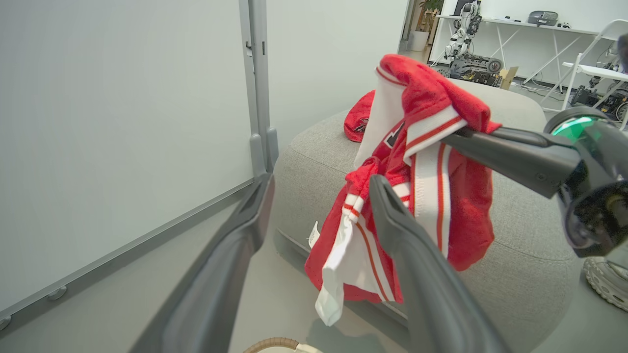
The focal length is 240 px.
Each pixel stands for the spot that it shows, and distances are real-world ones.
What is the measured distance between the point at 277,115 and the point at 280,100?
52 mm

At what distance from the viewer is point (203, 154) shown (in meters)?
0.647

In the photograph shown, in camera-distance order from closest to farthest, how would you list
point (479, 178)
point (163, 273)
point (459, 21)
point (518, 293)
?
point (479, 178), point (518, 293), point (163, 273), point (459, 21)

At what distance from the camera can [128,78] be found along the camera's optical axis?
0.451 metres

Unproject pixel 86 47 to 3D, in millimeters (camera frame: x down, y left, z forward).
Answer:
(-205, 389, 384)

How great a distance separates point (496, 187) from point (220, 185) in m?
0.682

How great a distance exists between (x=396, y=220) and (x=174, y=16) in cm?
59.8

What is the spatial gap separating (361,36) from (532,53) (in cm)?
343.7

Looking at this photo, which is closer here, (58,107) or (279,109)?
(58,107)

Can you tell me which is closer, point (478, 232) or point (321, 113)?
point (478, 232)

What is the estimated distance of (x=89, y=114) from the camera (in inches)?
16.63

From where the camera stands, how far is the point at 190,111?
22.64 inches

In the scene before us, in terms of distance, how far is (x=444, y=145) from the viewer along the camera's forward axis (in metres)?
0.157

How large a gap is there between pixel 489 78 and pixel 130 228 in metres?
3.041

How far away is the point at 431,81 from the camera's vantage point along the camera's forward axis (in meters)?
0.142

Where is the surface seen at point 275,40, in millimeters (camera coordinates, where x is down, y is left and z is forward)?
(-371, 114, 691)

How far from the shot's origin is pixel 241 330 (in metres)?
0.495

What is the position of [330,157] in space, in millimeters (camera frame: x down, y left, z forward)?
(-21, -31, 468)

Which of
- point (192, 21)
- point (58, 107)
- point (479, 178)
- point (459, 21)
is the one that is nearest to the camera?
point (479, 178)

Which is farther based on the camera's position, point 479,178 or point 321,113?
point 321,113

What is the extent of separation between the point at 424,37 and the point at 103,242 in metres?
5.105

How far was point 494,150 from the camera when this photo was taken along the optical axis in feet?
0.452

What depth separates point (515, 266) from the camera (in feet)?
1.017
